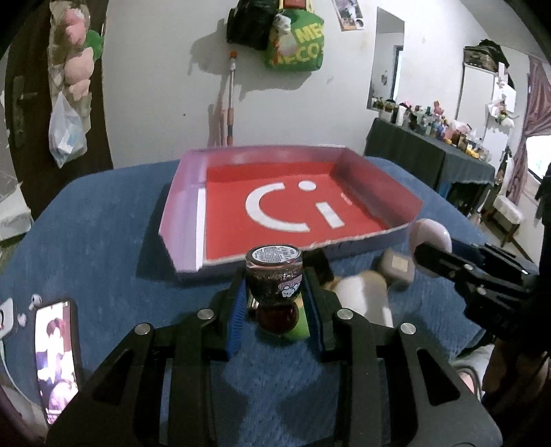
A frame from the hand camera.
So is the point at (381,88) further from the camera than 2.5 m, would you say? No.
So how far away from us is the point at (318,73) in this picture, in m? 1.068 m.
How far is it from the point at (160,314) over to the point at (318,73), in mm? 1398 mm.
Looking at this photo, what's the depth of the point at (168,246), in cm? 17.6 cm.
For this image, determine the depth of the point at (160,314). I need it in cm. 16.7 cm.
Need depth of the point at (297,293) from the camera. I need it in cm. 10.5 cm.
